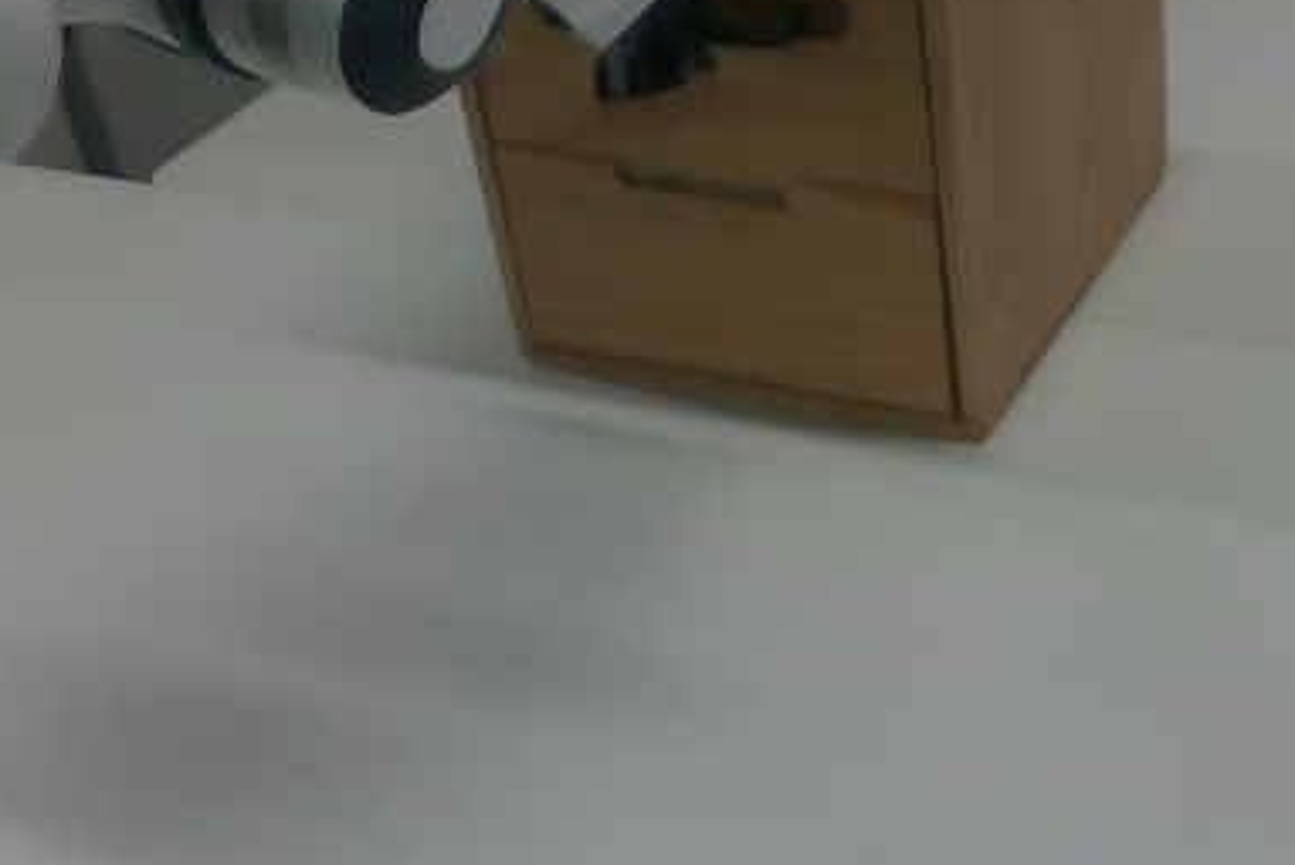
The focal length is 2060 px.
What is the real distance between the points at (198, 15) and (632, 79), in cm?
23.9
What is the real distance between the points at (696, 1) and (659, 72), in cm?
8.6
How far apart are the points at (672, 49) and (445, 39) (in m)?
0.244
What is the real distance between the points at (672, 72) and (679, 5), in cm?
7.5
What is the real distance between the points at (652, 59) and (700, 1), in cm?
6.1
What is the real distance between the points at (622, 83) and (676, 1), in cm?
11.1
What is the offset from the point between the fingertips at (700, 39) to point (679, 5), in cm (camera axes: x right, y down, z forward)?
-1.1, -1.8, -0.6
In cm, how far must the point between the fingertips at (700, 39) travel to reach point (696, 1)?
2.2
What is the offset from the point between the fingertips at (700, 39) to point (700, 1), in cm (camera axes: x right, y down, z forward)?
0.0, -1.8, -1.2
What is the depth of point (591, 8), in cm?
91.5
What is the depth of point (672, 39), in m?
1.067
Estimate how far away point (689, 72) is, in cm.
110.8
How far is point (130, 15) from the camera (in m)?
0.871
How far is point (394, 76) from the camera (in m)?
0.843
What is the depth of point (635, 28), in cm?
103.1
